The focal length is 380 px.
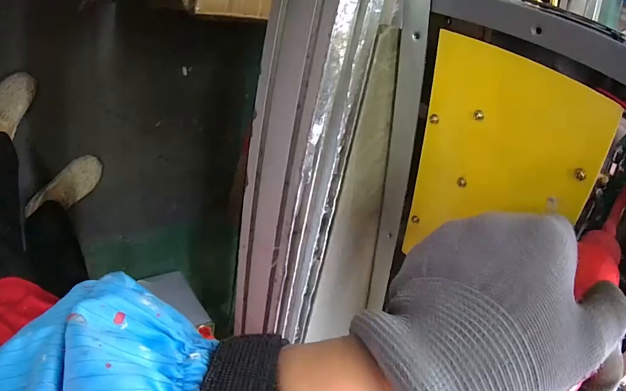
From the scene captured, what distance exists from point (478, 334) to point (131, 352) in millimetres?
120

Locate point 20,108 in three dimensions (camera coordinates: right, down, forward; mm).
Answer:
(-629, -218, 621)

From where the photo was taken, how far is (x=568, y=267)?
11.5cm

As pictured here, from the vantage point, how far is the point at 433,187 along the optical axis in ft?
0.984

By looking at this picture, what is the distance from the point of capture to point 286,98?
0.274m

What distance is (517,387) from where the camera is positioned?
0.101 meters

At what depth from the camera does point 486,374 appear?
0.103 meters

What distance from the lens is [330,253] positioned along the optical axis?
1.113 feet

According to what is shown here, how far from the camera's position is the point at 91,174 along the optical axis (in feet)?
2.694

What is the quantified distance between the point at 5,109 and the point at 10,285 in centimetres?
47.0

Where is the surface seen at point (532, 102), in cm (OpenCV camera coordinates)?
(13.4, -6.2, 19.9)

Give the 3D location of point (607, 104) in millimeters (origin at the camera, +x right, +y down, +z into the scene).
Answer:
(159, -57, 156)

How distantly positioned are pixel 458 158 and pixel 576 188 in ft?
0.312

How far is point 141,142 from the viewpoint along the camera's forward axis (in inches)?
36.69

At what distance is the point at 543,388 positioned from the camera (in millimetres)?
100
